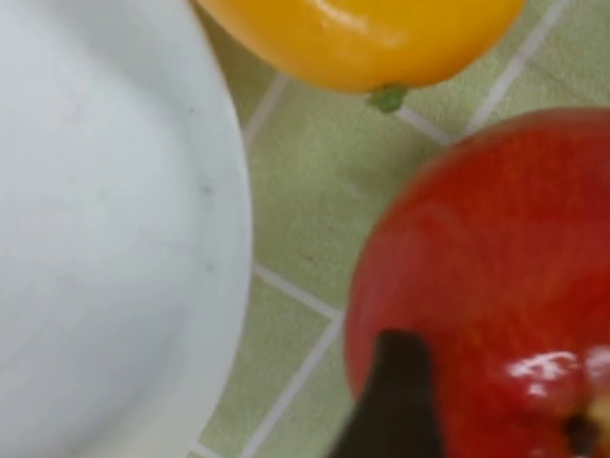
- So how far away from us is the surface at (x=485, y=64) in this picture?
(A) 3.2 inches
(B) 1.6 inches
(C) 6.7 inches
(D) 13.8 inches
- (C) 6.7 inches
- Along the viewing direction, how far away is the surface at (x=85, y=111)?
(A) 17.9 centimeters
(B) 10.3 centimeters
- (A) 17.9 centimeters
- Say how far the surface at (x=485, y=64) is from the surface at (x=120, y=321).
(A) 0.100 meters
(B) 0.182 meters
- (A) 0.100 meters
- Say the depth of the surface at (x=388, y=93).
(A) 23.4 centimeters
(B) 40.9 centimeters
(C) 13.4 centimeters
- (C) 13.4 centimeters
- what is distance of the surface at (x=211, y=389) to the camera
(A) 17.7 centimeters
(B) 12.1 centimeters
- (A) 17.7 centimeters
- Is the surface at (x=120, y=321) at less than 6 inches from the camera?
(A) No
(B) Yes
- (A) No
